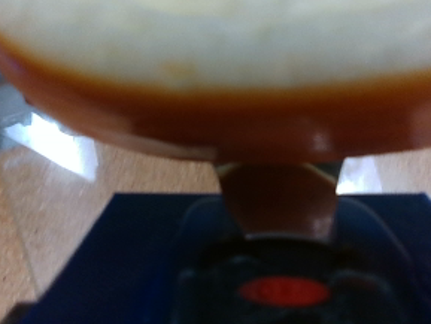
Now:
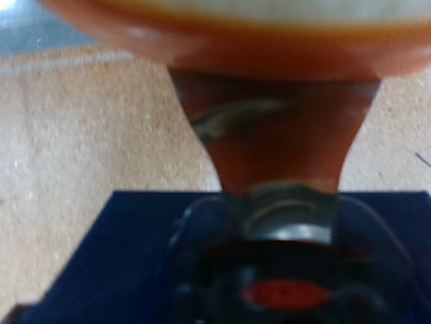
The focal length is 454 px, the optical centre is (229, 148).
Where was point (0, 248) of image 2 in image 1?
out of view
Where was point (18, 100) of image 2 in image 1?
[100, 184]
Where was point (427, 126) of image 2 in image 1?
out of view
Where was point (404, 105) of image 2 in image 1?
out of view
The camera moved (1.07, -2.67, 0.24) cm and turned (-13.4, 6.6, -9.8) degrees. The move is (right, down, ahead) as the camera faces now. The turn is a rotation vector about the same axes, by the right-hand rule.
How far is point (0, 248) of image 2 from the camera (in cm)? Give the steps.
Same point in image 1: out of view, so can't triangulate
Depth ≈ 23.1 cm
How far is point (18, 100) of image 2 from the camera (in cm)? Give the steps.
Same point in image 1: (100, 184)
Lens distortion: small
Corrected for the turn = (100, 184) rotated by (13.4, -6.6, 9.8) degrees = (44, 48)
Disparity in y = 48 − 100 = -52 px
Pixels from centre = 48 − 148 = -100 px
Depth = (focal length × move down − pixels from centre × move ahead) / disparity = (454 × (-2.67) − (-100) × 0.24) / (-52) = (-1212.18 − (-24)) / (-52) = -1188.18 / (-52) = 22.8 cm
